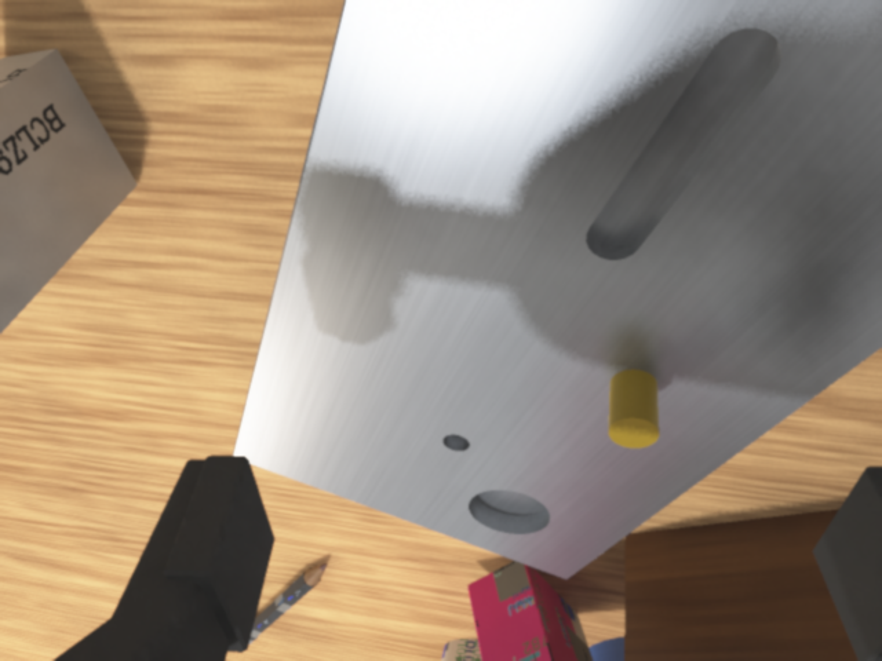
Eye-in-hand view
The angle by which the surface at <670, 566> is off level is 90 degrees.
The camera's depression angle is 44 degrees.
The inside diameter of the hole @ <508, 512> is 2 centimeters.
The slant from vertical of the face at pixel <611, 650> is 0 degrees.
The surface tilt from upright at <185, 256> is 90 degrees.
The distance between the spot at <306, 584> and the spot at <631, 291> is 24 centimeters.
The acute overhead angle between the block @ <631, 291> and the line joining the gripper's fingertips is 69 degrees.
